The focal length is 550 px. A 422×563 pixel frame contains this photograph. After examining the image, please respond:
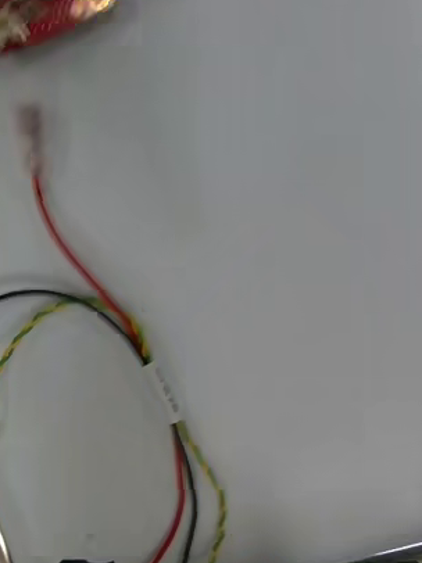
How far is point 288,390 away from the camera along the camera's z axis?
0.186 m

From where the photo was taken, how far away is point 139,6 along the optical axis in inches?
6.04

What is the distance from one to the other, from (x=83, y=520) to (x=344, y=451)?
3.86 inches

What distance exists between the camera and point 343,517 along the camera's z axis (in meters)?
0.200

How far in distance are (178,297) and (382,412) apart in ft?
0.274

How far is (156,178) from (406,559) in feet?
0.564

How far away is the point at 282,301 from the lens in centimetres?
17.7

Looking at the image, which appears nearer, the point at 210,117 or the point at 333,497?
the point at 210,117

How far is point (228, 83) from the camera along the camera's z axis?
0.523ft

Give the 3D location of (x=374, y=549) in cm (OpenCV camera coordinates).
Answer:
(6.4, 10.5, 20.5)

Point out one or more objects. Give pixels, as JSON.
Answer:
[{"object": "cable", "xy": [160, 395]}]

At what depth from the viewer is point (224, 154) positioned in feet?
0.540

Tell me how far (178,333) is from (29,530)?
9.4 centimetres

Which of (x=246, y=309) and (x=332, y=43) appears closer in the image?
(x=332, y=43)

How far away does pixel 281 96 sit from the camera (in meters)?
0.161

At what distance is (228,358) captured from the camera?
182 mm

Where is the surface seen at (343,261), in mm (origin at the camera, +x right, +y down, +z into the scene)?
(43, -6, 175)
